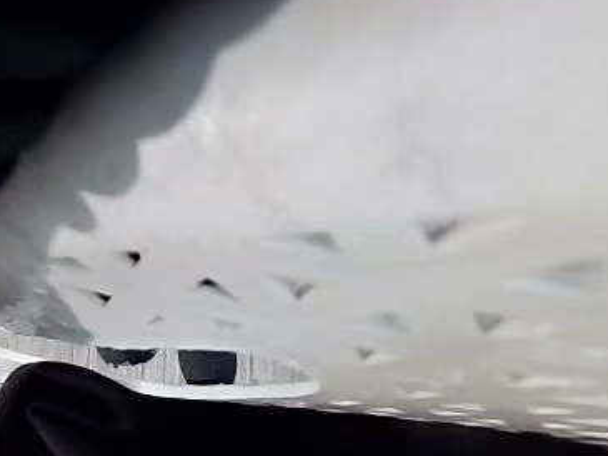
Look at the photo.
more distant: point (80, 213) or point (460, 396) = point (460, 396)
more distant: point (467, 182) or point (565, 431) = point (565, 431)
more distant: point (538, 312) or point (517, 410) = point (517, 410)
depth of point (132, 340) (centimeters) = 9.5
point (467, 182) to point (80, 213) dist (centimeters) = 4.5
